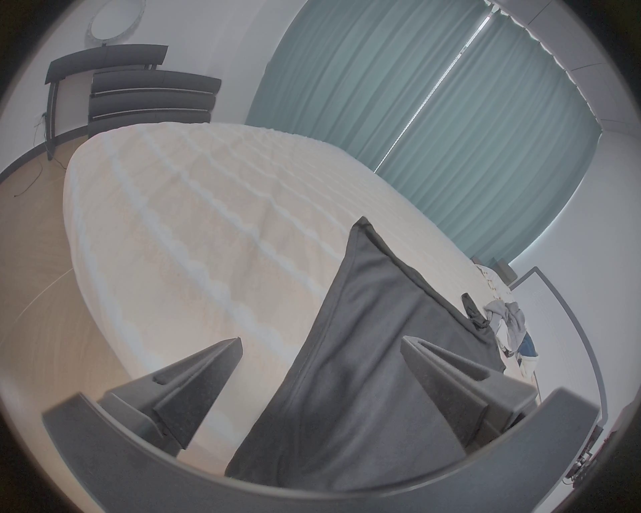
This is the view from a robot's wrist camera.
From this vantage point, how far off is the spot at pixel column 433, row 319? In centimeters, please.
26.5 cm
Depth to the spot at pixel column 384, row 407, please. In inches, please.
5.1 in
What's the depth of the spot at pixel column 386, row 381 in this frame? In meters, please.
0.150 m
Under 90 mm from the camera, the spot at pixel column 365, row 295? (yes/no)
no
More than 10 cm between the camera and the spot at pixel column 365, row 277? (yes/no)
yes
